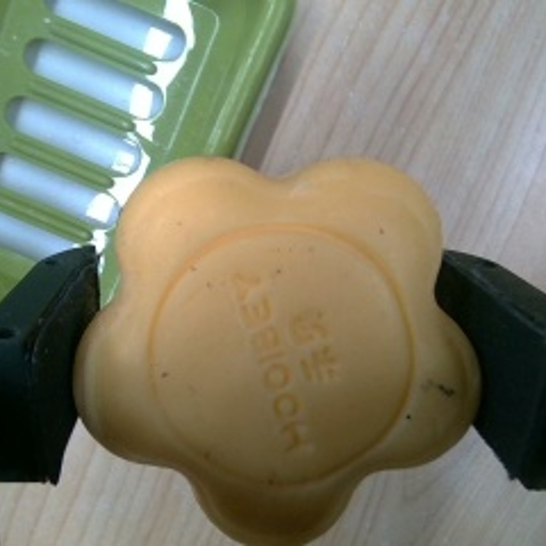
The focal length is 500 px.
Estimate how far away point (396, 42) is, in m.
0.147
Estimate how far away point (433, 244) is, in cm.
7.0
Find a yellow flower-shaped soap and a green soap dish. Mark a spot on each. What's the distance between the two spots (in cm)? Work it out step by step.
Yellow flower-shaped soap: pixel (276, 374), depth ≈ 6.4 cm
Green soap dish: pixel (28, 101), depth ≈ 14.5 cm
Gap in the image plane ≈ 8.9 cm
Depth gap = 14.5 − 6.4 = 8.1 cm
Total distance = √(gap in the image plane² + depth gap²) = √(8.9² + 8.1²) = 12.0 cm
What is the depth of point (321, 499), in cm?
6.6
